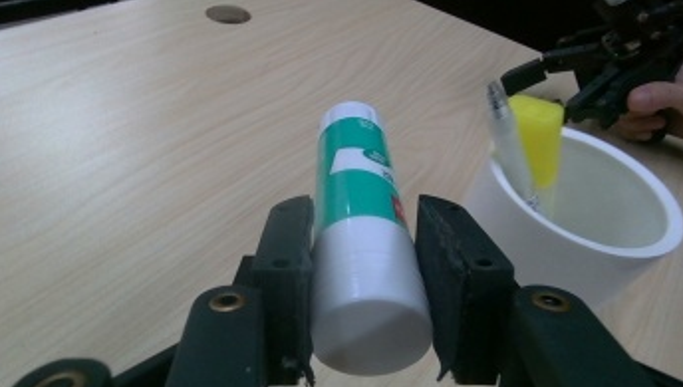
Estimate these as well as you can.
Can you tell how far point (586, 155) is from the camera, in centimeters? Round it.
~23 cm
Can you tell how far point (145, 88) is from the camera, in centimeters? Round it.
~35 cm
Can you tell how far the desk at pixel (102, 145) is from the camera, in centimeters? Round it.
~30 cm
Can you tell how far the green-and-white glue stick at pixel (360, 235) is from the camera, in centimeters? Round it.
~9 cm
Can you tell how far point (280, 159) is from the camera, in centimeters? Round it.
~32 cm
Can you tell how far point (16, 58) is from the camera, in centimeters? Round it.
~35 cm
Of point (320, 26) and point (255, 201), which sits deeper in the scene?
point (320, 26)
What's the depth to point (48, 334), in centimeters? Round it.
~20 cm
